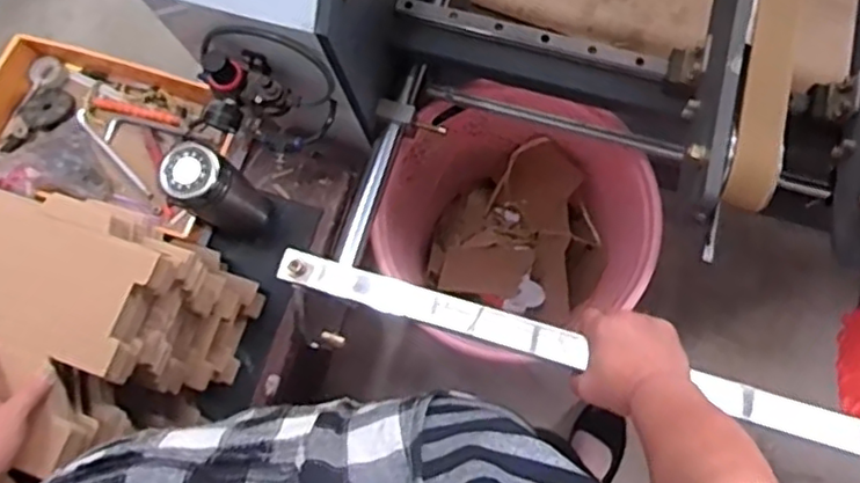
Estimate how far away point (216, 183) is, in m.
0.888
